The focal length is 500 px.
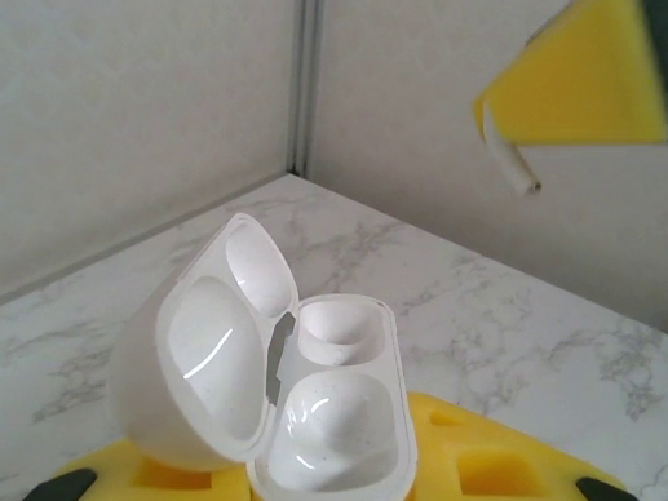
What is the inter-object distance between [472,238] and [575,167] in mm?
192

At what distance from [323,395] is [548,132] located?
0.085 metres

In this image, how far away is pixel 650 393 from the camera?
536 millimetres

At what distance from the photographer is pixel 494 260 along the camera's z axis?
0.804 meters

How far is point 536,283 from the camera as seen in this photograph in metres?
0.691

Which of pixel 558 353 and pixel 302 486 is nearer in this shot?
pixel 302 486

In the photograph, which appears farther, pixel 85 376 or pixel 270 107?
pixel 270 107

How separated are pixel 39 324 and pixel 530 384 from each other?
0.525 meters

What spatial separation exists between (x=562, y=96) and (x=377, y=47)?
72.2 cm

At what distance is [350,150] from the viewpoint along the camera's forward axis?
88.6cm

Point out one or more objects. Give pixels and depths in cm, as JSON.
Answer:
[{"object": "lid", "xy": [198, 345], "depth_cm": 6.3}, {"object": "white charging case", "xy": [336, 408], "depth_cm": 7.3}]

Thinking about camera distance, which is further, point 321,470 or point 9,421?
point 9,421

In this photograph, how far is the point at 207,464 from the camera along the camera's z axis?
0.183ft

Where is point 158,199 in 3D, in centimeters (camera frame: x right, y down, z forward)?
(-25.4, -7.3, 72.6)

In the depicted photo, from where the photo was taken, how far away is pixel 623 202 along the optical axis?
662mm

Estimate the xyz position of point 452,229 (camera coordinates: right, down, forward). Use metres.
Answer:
(0.194, -0.035, 0.828)

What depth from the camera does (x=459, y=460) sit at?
0.214 ft

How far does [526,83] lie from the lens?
119mm
